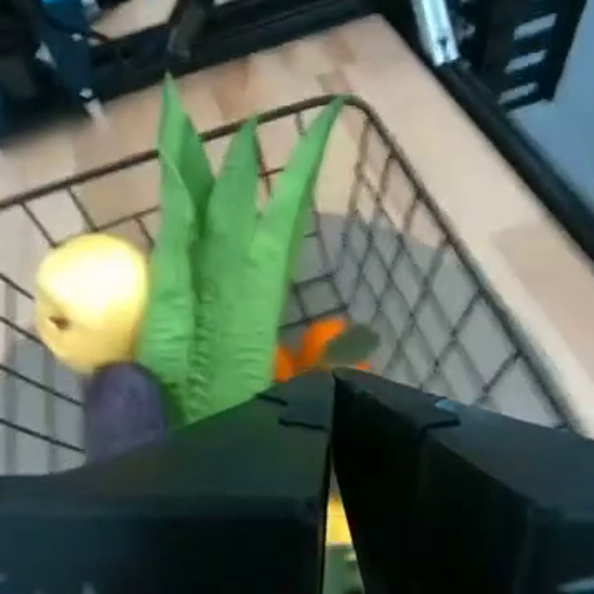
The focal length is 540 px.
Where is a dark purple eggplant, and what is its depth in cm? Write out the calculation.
Position in the image: (124, 414)
Edge pixels: (84, 412), (163, 409)
Apparent size = √((163 − 84)² + (412 − 409)²) = 79 px
Physical size ≈ 3.4 cm
Distance = focal length × physical size / apparent size = 540 × 3.4 / 79 = 23.2 cm
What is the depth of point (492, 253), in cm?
39.1
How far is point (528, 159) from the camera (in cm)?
42.5
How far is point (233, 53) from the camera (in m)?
0.57
